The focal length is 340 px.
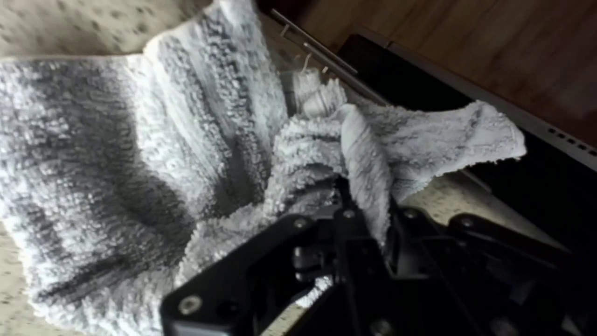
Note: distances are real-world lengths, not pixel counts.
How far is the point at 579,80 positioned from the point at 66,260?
1.473 meters

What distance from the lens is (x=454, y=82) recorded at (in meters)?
0.540

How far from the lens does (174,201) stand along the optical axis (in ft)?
0.519

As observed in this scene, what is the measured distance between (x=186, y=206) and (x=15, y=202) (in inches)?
2.45

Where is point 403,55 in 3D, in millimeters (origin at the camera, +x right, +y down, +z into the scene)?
(210, -231, 699)

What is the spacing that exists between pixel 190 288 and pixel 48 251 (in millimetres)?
84

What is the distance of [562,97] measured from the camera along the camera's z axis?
116.8cm

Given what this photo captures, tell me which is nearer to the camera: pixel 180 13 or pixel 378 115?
pixel 180 13

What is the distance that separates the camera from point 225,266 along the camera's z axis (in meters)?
0.098

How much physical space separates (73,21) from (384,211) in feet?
0.469

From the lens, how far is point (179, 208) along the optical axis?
0.522ft

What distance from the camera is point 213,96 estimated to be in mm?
145

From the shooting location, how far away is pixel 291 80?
159 mm

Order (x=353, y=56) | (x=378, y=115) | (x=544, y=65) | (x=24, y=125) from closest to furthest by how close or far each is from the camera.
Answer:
(x=24, y=125), (x=378, y=115), (x=353, y=56), (x=544, y=65)

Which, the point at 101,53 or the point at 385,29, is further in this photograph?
the point at 385,29

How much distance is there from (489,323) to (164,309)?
72 mm

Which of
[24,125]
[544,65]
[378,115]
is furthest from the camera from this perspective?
[544,65]

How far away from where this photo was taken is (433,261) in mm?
96

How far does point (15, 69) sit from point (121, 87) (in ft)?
0.111

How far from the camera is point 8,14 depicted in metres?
0.130

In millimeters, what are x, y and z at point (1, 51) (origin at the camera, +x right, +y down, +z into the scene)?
(-118, -46, 135)

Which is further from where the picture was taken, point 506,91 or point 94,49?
point 506,91

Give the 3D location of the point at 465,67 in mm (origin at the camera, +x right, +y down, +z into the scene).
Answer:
(509, -314, 1060)
